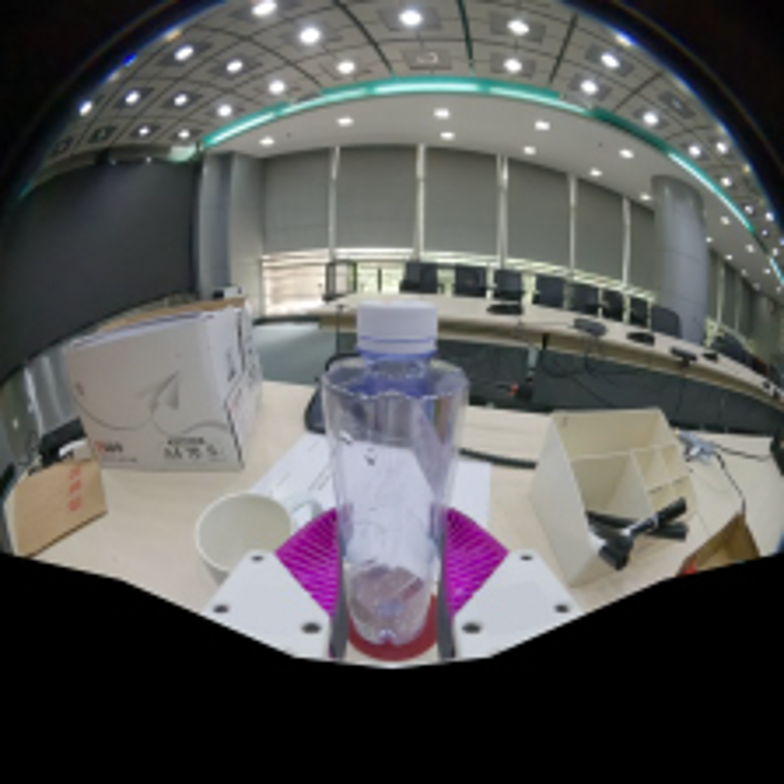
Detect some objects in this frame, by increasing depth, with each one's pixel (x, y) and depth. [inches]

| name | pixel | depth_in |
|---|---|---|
| white mug | [236, 526] | 8.5 |
| beige desk organizer | [621, 463] | 10.9 |
| white cardboard box | [166, 393] | 12.2 |
| white paper sheet | [306, 467] | 15.9 |
| black office chair | [638, 309] | 159.9 |
| black office chair | [551, 292] | 161.5 |
| black office chair | [582, 299] | 162.4 |
| black office chair | [610, 302] | 163.6 |
| black office chair | [428, 271] | 167.4 |
| black office chair | [411, 278] | 169.9 |
| black office chair | [470, 281] | 170.1 |
| black office chair | [505, 281] | 170.7 |

